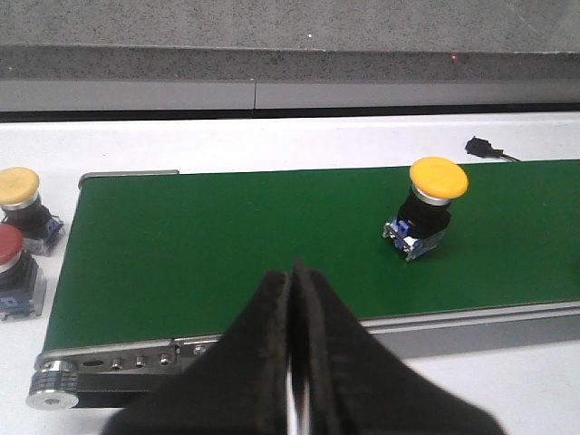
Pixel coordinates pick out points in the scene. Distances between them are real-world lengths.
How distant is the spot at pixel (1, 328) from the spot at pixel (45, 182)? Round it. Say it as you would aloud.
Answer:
sixteen centimetres
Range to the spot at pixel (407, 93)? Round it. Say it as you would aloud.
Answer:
fifty-seven centimetres
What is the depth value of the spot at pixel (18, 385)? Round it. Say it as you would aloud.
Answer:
thirty-one centimetres
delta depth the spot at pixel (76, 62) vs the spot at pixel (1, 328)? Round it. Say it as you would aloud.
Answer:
thirteen centimetres
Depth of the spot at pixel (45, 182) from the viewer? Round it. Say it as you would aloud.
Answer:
forty-five centimetres
